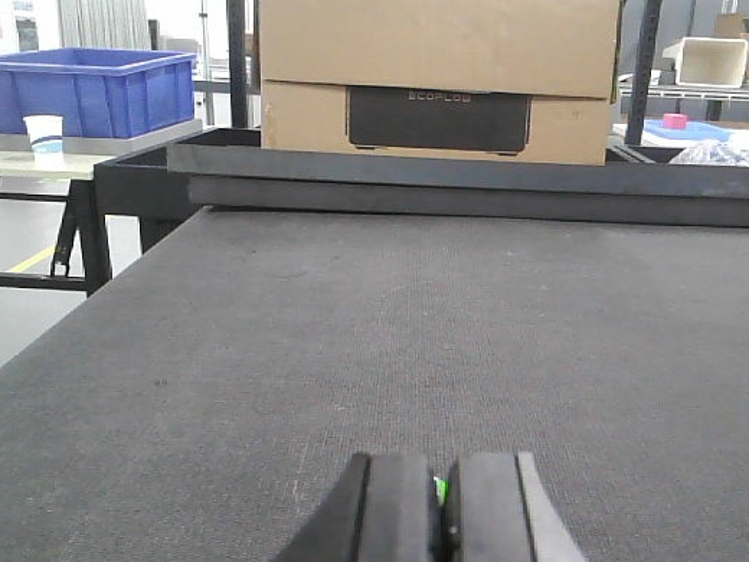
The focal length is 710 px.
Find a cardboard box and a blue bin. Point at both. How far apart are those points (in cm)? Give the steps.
Cardboard box: pixel (385, 69), depth ≈ 90.4 cm
Blue bin: pixel (110, 92), depth ≈ 142.2 cm
Gap across the image ≈ 59.0 cm
Depth gap = 142.2 - 90.4 = 51.8 cm
Total distance = sqrt(gap across the image^2 + depth gap^2) = sqrt(59.0^2 + 51.8^2) = 78.5 cm
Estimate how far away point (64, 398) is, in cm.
46.4
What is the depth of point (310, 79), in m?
0.90
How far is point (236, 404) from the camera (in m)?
0.46
